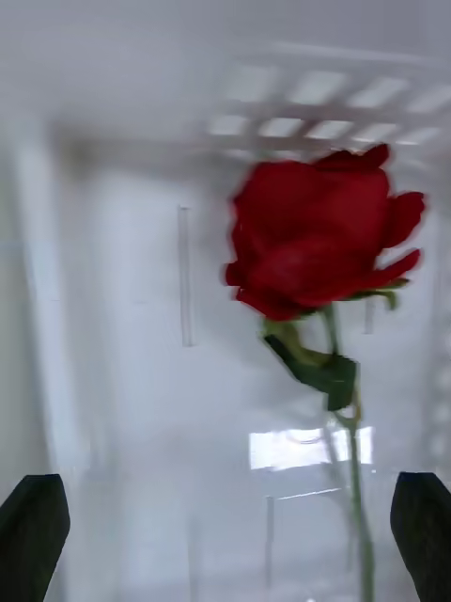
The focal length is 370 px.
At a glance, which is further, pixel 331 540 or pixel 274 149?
pixel 331 540

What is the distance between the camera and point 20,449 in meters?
0.199

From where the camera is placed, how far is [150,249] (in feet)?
0.628

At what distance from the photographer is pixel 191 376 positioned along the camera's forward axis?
206 mm

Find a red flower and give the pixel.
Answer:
[315, 236]

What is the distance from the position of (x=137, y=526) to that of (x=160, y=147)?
8.34 inches

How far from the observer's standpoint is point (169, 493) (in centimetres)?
21.5

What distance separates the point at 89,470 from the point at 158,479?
3.9 centimetres

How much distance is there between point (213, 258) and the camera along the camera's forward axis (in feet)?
0.652

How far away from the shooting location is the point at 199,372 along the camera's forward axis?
20.6 cm

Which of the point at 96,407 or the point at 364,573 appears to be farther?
the point at 364,573

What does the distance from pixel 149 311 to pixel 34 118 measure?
0.108m

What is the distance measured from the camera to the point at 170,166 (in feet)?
0.610

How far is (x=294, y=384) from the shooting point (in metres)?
0.221

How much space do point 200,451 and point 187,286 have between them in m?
0.097

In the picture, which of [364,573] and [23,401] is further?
[364,573]

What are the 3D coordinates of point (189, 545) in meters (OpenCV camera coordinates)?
(-0.019, 0.148, 0.223)

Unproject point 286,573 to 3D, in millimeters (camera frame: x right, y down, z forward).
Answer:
(43, 180, 242)
